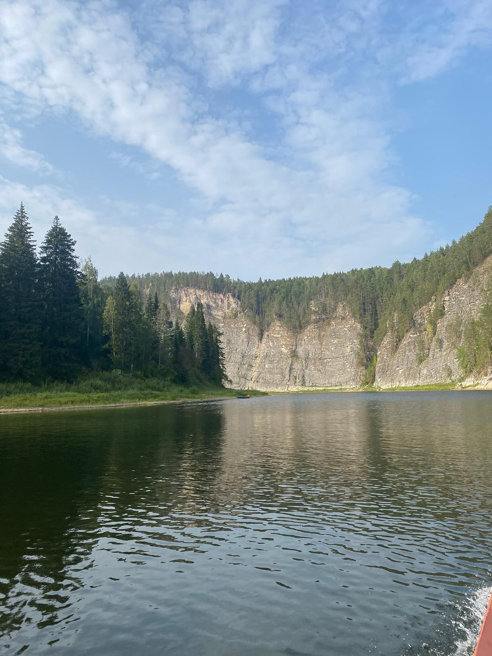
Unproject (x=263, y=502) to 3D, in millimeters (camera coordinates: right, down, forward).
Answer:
(705, 6985, 18484)

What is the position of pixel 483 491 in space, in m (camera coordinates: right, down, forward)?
(9.73, 6.71, 18.91)

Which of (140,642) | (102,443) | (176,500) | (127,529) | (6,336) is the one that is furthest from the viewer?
(6,336)

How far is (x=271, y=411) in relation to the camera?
70812 mm

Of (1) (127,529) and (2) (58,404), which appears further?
(2) (58,404)

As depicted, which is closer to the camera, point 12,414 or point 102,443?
point 102,443

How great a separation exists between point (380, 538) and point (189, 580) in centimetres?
610

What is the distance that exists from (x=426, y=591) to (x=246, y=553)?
485cm

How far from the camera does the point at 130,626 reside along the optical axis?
9141 mm

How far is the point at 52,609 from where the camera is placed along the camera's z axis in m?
9.80

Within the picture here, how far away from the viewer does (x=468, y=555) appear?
1243cm

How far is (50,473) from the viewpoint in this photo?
23844 millimetres

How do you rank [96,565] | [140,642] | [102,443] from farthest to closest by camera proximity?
[102,443] > [96,565] > [140,642]

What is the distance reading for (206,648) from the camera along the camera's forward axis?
8.24 m

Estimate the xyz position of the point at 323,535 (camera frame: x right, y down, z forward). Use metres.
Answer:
(2.40, 6.46, 14.34)

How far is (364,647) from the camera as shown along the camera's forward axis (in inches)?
323

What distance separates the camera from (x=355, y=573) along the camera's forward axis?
1145cm

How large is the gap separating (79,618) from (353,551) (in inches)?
290

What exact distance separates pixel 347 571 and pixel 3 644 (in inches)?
303

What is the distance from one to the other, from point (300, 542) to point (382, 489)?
750cm

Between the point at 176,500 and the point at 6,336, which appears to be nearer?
the point at 176,500

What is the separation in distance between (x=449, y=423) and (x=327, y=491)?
97.7 ft

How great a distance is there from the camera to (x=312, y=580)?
11141mm
